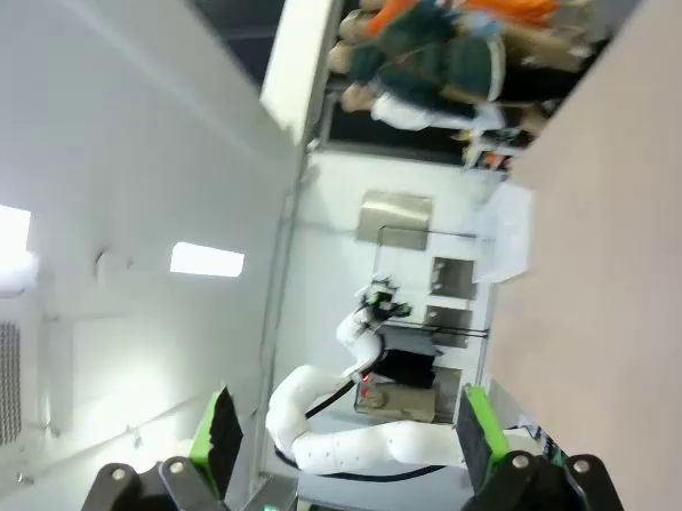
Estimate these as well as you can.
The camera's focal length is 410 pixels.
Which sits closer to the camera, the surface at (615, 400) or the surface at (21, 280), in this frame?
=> The surface at (615, 400).
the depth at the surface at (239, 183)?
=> 3.12 m.
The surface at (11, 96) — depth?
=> 1.15 m.
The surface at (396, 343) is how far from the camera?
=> 4.06 m.
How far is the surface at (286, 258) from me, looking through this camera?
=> 4.37 m.
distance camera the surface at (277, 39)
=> 4.14 m.
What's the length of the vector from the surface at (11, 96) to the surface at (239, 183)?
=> 2.03 m.
